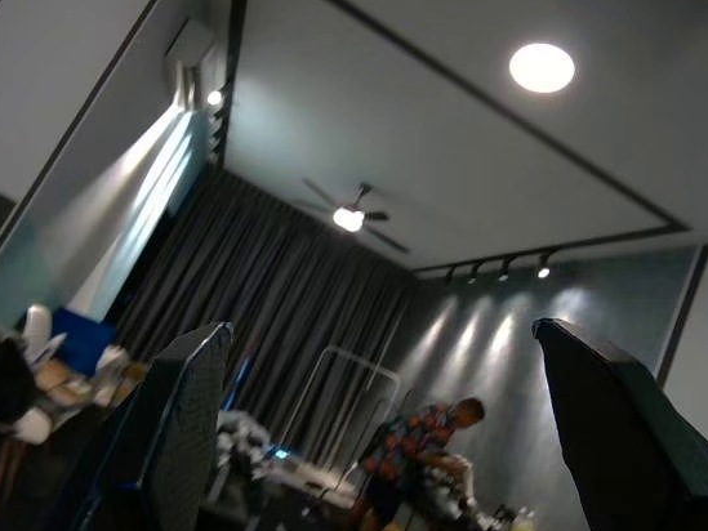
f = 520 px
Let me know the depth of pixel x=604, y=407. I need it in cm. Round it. The depth is 8 centimeters.
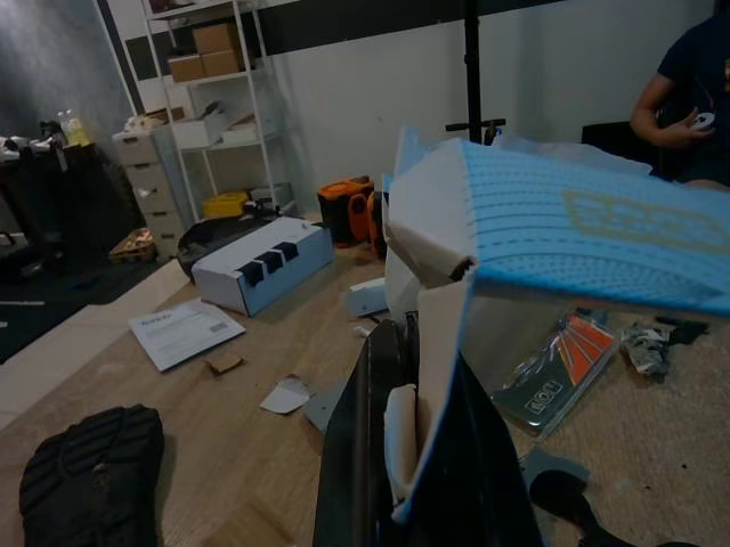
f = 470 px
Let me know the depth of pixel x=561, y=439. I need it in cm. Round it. The depth is 33 centimeters.
